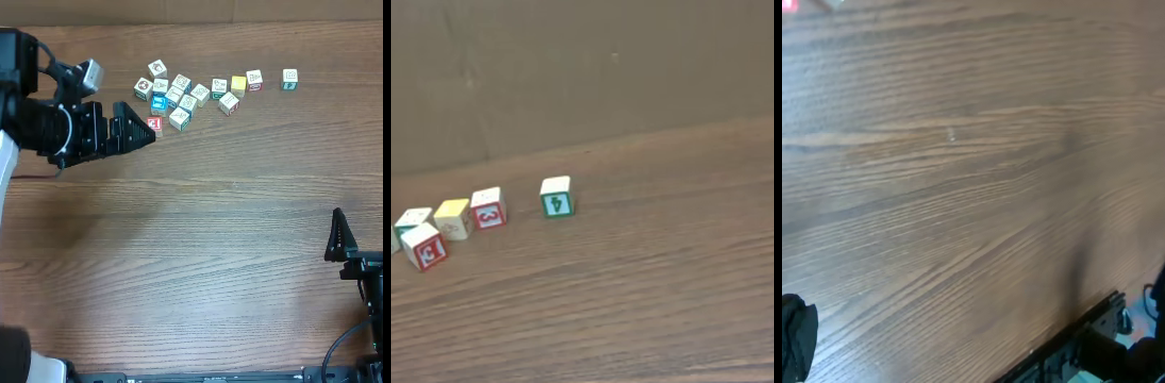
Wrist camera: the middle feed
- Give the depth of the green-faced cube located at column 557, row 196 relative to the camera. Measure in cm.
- It's 47.5 cm away.
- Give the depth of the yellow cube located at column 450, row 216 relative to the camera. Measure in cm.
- It's 46.9 cm away.
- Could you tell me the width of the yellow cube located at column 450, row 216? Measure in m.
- Around 0.037 m, I'd say.
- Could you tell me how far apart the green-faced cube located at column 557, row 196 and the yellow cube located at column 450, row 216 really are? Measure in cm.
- 10.9 cm
